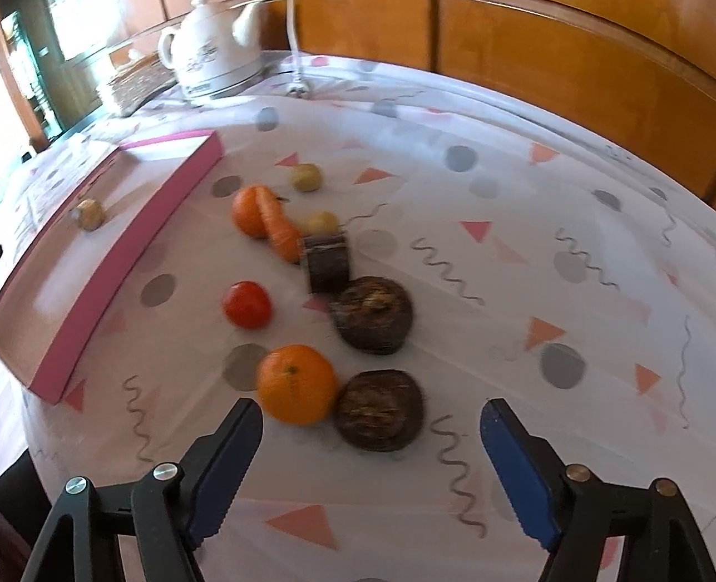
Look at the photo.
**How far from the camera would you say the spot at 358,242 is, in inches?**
About 9.6 in.

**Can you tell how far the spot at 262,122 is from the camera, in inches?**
About 13.8 in.

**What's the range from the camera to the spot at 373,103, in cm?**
About 32.0 cm.

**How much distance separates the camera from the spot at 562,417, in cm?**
About 15.8 cm.

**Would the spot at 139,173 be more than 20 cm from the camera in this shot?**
Yes.

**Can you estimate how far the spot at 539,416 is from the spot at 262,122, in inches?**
About 15.3 in.

